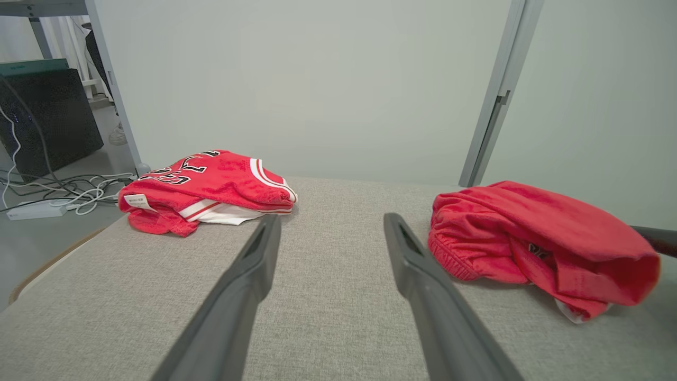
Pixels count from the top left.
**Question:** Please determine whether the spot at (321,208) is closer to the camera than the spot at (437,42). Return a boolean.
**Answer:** true

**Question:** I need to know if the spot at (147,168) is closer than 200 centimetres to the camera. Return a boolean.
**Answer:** true

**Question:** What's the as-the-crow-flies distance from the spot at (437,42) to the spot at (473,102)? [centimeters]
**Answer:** 17.1 centimetres

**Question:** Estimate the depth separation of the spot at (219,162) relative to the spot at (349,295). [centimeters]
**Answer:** 15.1 centimetres

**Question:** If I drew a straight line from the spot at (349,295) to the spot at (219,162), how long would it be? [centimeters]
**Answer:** 26.8 centimetres

